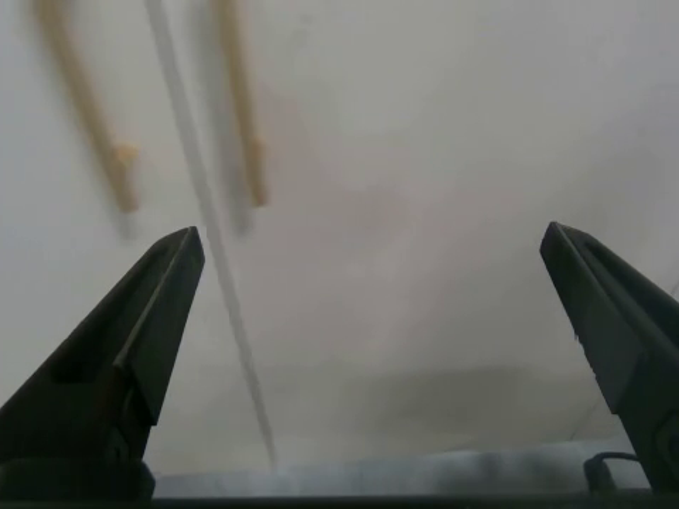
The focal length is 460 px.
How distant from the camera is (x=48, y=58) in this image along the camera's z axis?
24.0 cm

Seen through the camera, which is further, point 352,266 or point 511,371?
point 511,371

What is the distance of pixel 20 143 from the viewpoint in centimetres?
27.2

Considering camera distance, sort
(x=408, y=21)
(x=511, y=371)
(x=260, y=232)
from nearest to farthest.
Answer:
(x=408, y=21)
(x=260, y=232)
(x=511, y=371)

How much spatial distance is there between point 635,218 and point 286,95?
28.7 centimetres

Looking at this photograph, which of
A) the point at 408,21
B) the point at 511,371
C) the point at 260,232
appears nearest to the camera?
the point at 408,21

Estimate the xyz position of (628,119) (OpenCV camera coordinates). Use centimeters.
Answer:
(18.7, -8.7, 29.3)

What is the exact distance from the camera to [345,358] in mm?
463

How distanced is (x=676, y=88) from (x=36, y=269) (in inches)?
18.05

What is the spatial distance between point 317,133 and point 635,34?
18.8 centimetres

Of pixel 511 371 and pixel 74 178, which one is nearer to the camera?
pixel 74 178

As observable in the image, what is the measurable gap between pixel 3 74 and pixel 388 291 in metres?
0.297

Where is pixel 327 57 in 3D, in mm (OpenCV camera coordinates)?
(-6, -107, 249)

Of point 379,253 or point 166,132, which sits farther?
point 379,253

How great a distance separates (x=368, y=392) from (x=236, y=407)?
151mm

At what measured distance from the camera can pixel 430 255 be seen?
14.44 inches

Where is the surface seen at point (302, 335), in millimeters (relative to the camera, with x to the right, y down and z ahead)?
(-35, 76, 429)

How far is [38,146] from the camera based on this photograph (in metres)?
0.274

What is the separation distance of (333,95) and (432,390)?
38.2cm

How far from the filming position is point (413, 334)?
17.41 inches

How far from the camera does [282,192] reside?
31.0 centimetres

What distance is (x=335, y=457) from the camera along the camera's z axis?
0.649 m

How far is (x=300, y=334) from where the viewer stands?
0.427 metres
